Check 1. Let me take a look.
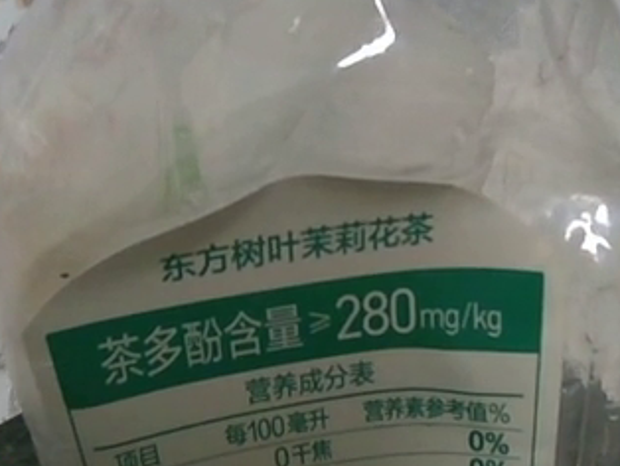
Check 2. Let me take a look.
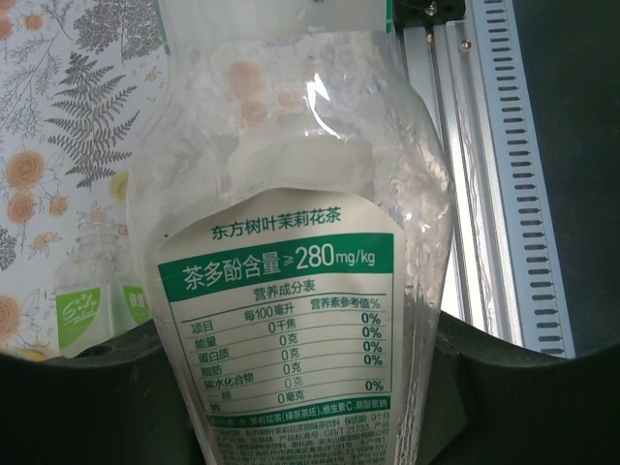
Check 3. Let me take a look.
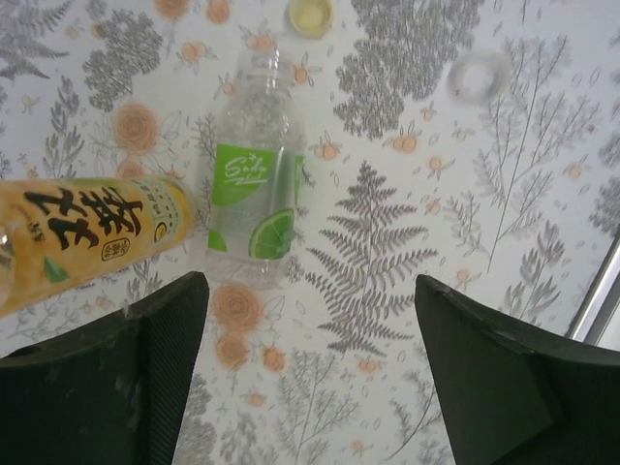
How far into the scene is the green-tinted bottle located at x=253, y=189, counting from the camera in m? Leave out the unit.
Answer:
0.248
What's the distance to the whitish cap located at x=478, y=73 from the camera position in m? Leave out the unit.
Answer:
0.267
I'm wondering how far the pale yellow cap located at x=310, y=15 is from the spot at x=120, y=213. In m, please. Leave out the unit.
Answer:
0.195
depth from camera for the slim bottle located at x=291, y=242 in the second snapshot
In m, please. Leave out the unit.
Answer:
0.064
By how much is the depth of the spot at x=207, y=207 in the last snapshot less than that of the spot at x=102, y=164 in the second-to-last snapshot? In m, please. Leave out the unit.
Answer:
0.060
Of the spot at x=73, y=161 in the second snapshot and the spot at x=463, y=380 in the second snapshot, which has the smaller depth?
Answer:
spot at x=463, y=380 in the second snapshot
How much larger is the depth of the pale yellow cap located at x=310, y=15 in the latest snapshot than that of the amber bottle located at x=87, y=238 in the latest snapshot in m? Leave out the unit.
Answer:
0.086
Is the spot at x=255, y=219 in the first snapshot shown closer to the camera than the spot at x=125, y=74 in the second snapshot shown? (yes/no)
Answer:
Yes.
